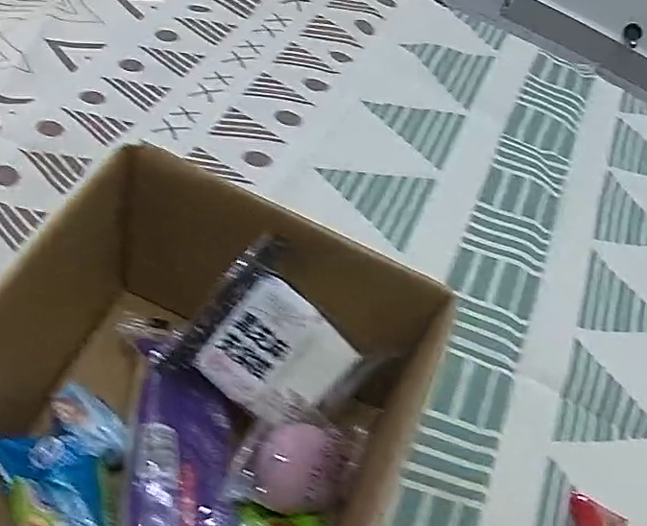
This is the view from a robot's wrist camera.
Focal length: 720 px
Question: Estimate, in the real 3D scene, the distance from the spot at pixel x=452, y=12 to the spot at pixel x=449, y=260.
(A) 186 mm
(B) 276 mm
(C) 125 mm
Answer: (B)

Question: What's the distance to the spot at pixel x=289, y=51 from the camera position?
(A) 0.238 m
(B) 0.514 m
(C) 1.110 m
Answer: (B)

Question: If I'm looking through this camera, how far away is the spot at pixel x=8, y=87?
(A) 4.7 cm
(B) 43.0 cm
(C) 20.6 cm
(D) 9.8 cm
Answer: (B)

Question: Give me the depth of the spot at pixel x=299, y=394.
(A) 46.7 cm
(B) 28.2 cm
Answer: (B)

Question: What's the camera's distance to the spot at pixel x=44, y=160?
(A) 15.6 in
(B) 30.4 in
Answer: (A)

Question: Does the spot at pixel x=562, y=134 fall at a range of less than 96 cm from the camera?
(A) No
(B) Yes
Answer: (B)

